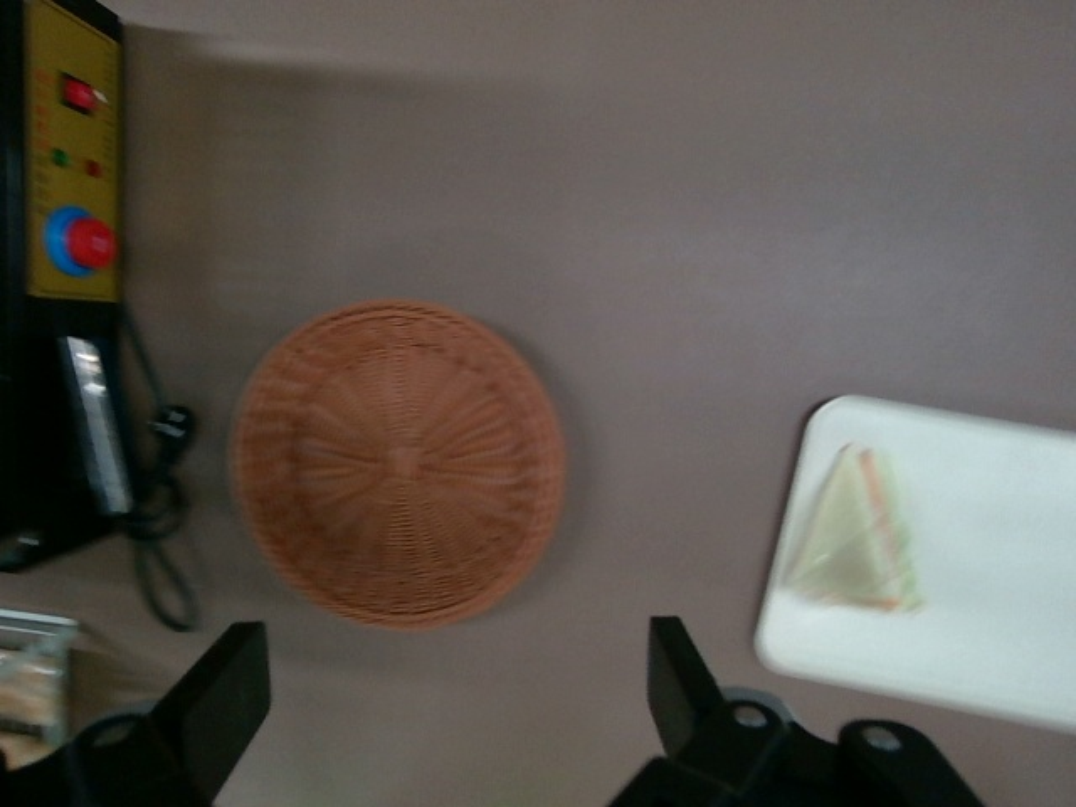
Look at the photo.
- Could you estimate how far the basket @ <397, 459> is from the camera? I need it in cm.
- 61.2 centimeters
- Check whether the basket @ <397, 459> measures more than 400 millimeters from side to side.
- no
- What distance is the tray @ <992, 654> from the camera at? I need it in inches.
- 23.7 inches
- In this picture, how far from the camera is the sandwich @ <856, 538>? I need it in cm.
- 59.8 centimeters
